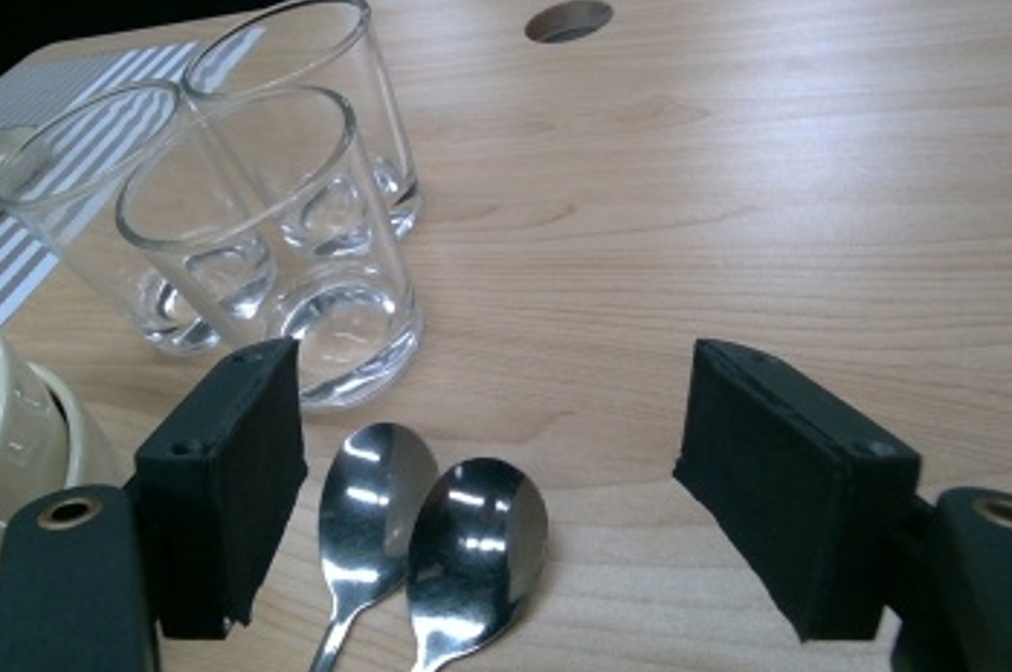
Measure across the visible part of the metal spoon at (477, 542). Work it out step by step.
Real span: about 4.7 cm
Edge pixels: (470, 649), (484, 458)
Span in the image = sqrt((484 - 470)^2 + (649 - 458)^2) = 192 px
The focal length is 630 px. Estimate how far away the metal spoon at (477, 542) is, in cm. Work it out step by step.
Depth = focal length * real span / span in the image = 630 * 4.7 / 192 = 15.4 cm
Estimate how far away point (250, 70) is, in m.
0.255
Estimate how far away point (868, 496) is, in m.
0.067
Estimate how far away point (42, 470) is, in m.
0.139
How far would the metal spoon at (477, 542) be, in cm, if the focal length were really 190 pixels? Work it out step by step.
Depth = focal length * real span / span in the image = 190 * 4.7 / 192 = 4.7 cm
